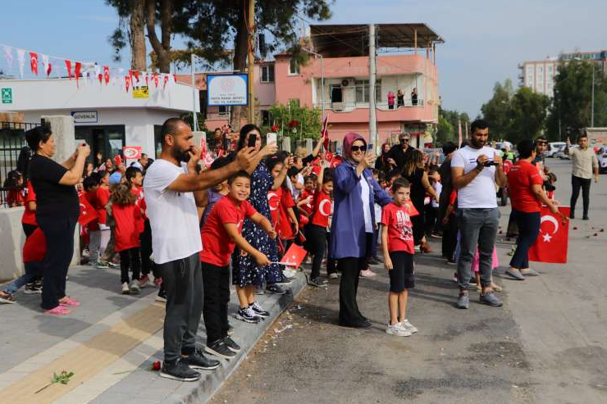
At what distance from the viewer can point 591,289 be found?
27.6 ft

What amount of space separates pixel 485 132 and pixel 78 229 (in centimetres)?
632

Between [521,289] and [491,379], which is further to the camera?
[521,289]

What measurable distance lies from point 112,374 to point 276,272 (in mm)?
2833

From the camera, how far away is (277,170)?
805cm

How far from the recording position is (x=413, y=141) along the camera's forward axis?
188 ft

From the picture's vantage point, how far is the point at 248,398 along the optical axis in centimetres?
489

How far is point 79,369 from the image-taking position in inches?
201

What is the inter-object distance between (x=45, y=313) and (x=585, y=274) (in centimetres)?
725

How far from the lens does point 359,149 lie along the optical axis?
21.6 ft

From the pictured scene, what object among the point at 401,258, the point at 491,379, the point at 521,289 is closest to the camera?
the point at 491,379

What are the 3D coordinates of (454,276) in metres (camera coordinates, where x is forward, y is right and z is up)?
(9.45, 2.18, -1.08)

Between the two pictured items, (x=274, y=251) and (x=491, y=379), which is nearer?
(x=491, y=379)

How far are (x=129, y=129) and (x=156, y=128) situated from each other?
140cm

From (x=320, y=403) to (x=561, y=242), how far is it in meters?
5.83

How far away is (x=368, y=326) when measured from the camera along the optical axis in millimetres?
6798

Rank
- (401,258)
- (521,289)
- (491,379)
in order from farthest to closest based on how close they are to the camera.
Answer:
(521,289)
(401,258)
(491,379)

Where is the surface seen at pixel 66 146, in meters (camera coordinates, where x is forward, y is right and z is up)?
(9.96, -3.62, 0.85)

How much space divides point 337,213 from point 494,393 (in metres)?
2.52

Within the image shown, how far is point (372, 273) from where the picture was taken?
9814 mm

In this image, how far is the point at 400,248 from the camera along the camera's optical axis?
661cm

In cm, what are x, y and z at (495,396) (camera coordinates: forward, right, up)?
(480, 142, -143)

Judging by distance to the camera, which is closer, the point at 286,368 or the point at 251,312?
the point at 286,368
